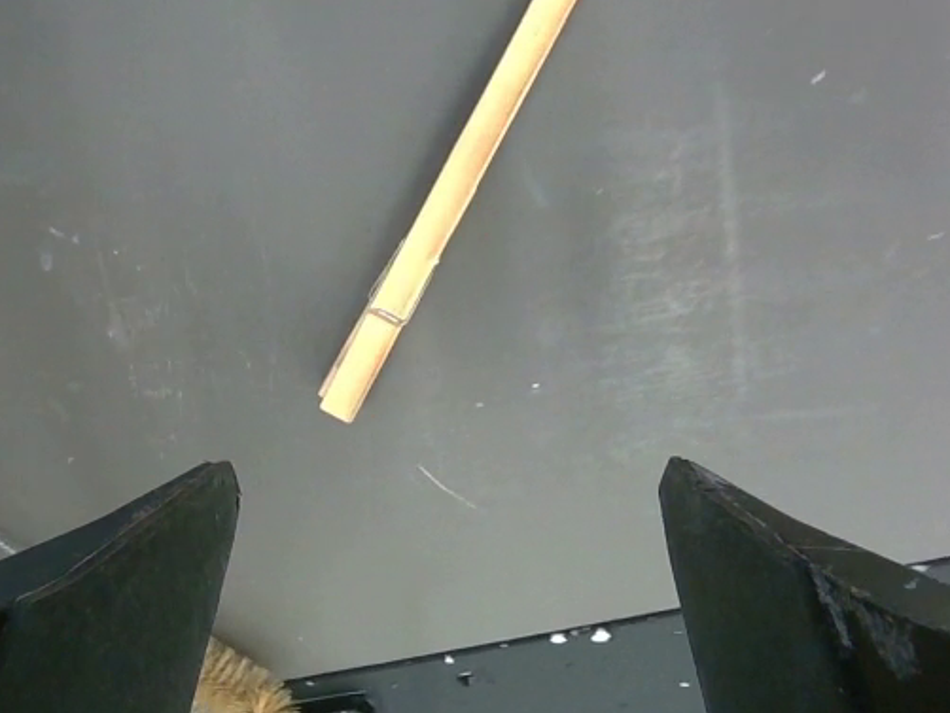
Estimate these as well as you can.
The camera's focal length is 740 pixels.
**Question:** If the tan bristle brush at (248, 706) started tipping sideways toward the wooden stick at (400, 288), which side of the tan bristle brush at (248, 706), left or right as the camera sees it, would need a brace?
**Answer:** right

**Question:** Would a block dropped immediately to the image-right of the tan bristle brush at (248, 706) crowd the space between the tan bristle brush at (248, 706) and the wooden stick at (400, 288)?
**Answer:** yes

